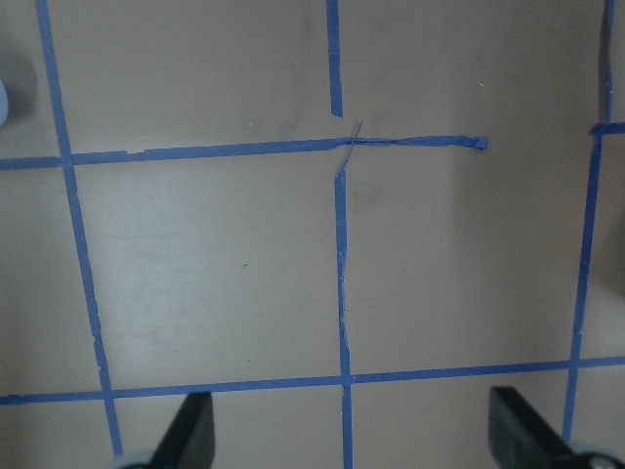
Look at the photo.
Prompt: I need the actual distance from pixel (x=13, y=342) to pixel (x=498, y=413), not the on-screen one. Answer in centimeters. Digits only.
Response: 47.4

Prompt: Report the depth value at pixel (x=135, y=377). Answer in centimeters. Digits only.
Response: 46.0

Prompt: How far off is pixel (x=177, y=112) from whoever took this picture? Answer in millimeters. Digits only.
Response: 401

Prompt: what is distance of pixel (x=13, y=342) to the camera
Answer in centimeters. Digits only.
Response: 44.8

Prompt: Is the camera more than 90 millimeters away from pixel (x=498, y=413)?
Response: yes

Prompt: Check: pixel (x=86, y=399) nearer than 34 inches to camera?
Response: yes

